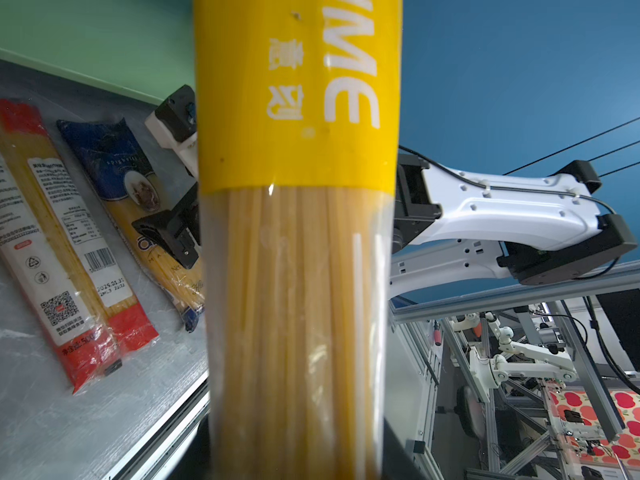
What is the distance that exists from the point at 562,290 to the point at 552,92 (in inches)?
14.48

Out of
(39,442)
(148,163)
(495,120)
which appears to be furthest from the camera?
(495,120)

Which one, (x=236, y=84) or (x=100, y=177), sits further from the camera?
(x=100, y=177)

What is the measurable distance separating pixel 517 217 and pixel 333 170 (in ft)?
0.88

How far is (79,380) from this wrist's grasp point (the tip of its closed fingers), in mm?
279

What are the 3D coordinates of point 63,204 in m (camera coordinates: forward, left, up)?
(0.257, 0.271, 0.035)

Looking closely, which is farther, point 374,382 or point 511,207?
point 511,207

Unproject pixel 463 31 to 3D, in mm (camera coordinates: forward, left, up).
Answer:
(567, -287, 394)

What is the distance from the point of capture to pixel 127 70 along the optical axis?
0.26 meters

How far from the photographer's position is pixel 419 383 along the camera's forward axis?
2.799 ft

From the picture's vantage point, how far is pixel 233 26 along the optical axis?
60mm

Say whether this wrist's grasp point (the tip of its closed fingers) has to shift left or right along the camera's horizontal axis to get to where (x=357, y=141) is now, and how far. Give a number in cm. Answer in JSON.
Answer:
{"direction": "right", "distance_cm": 1.9}

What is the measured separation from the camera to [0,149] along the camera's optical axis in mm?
229

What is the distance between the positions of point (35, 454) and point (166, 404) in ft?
0.37

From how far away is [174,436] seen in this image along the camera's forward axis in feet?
1.01

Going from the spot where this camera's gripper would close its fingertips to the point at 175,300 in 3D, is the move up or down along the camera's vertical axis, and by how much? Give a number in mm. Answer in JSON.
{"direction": "down", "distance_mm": 24}

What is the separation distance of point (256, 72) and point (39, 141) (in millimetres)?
354

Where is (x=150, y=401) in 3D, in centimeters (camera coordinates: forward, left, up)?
(29.7, 19.8, -17.6)

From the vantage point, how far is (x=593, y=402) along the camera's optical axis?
2.372ft

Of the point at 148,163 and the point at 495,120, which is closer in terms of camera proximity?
the point at 148,163

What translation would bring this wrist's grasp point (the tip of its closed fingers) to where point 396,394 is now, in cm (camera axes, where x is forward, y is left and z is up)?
(63.6, -20.4, -32.7)

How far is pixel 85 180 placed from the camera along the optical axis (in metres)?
0.30

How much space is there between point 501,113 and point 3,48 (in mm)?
745

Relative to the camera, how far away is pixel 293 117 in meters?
0.06

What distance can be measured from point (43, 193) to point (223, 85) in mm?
320

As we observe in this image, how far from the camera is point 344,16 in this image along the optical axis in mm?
64

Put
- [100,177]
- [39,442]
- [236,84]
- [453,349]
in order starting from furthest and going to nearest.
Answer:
[453,349]
[100,177]
[39,442]
[236,84]
